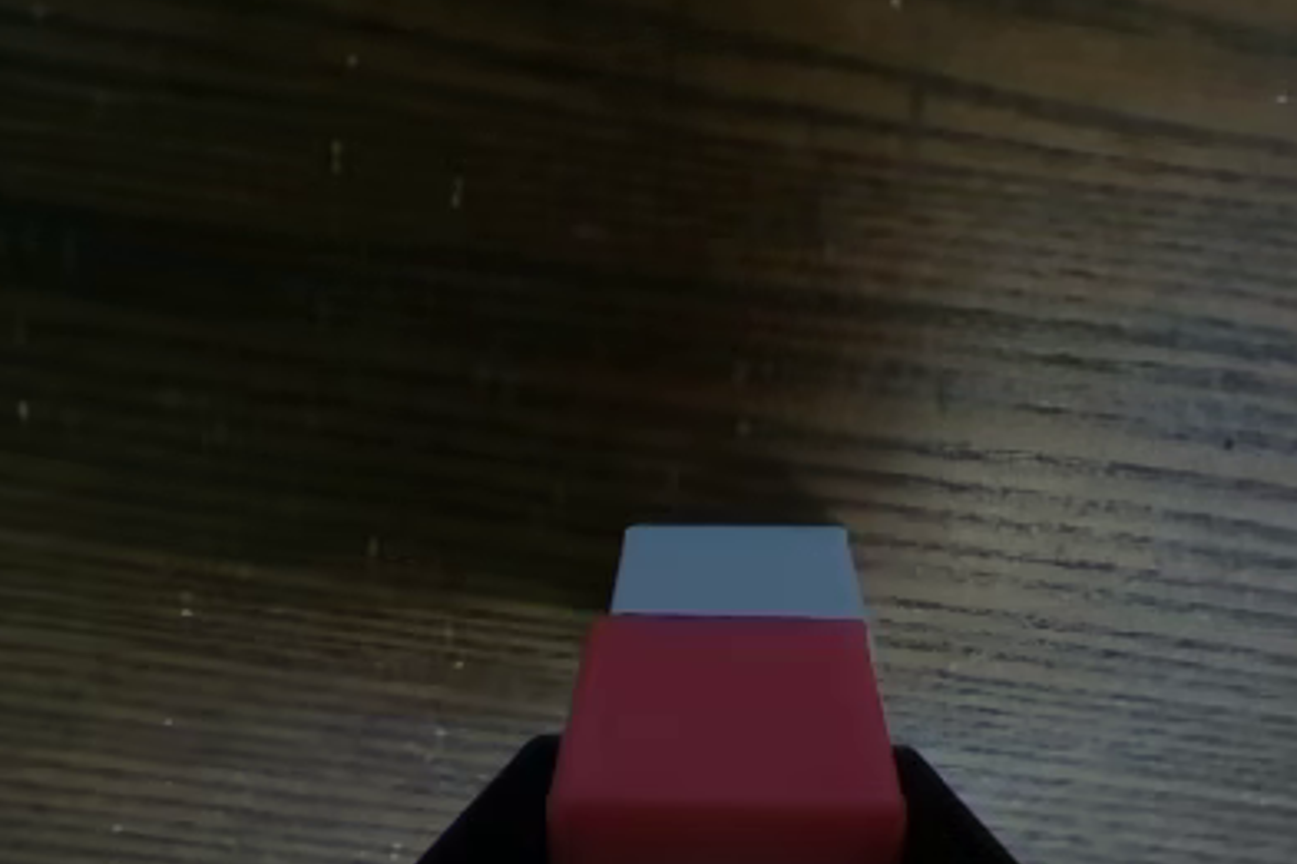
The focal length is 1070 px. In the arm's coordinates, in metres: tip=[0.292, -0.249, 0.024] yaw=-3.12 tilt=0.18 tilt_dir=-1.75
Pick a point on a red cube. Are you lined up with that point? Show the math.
Red cube: pixel (722, 736)
Going straight down, the gripper lands at: (713, 808)
Gap right in the image ~ 0.000 m
Gap up in the image ~ 0.012 m
Image right, in the arm's axes = (cos(yaw), sin(yaw)) = (cos(-3.12), sin(-3.12)) = (-1.000, -0.022)
Image up, in the arm's axes = (-sin(yaw), cos(yaw)) = (0.022, -1.000)
Move = gap right * image right + gap up * image up = 0.000 * (-1.000, -0.022) + 0.012 * (0.022, -1.000) = (0.000, -0.012) m
New position = tip + move = (0.292, -0.249) + (0.000, -0.012) = (0.292, -0.261) m
Length of the move = sqrt(0.000**2 + (-0.012)**2) = 0.012 m
Lined up (within 0.02 m)? 0.012 < 0.02, so yes
